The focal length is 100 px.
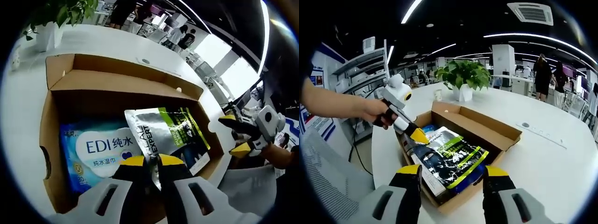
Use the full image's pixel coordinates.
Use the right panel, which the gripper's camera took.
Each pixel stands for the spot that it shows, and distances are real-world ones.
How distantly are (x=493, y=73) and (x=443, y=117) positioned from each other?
221.89 inches

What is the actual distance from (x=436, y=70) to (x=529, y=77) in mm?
5483

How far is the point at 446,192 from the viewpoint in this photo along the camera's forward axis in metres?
0.14

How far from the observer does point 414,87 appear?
196.77 inches

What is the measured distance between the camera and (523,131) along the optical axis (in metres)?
0.34

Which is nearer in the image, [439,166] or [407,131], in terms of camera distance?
[439,166]

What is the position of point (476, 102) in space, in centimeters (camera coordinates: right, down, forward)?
(17.1, -12.5, 66.2)

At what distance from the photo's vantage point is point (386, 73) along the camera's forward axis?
1.51 metres

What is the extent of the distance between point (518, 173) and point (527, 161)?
5.8 cm

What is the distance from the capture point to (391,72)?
5.04 metres

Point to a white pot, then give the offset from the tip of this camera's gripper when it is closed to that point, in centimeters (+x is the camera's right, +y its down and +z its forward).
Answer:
(463, 92), offset (6.8, -24.8, 52.3)

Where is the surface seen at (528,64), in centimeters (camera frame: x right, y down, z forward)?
(483.0, -356.6, 405.4)

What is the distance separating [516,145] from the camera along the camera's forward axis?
279mm

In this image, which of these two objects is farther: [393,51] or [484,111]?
[393,51]

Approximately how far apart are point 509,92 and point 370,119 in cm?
108.8

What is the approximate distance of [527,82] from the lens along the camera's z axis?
222.7 centimetres

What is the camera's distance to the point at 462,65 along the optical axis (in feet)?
1.75

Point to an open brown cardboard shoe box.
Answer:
(486, 128)

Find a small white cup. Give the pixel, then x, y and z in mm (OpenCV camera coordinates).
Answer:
(438, 94), at (-104, -195, 732)

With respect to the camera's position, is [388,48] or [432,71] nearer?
[388,48]
